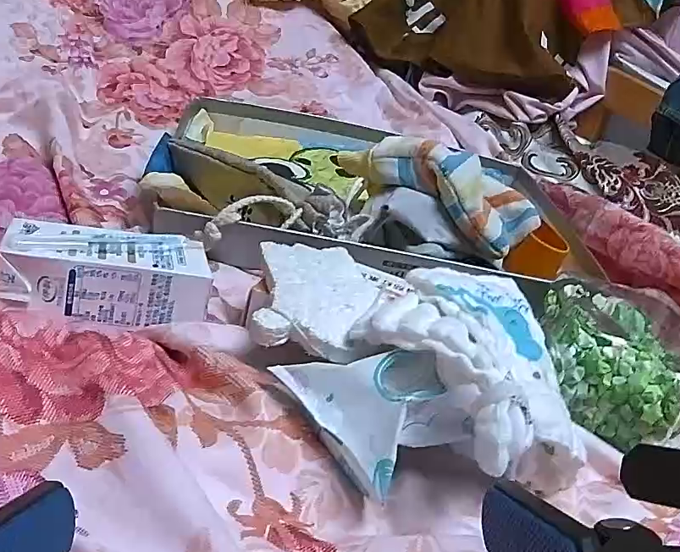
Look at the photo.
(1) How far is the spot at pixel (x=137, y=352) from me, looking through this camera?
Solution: 0.280 m
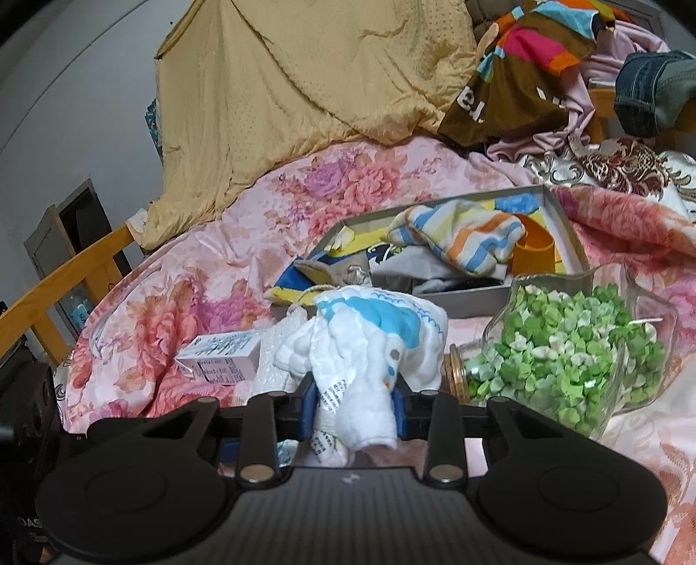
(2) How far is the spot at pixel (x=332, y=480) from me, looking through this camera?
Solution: 0.055 m
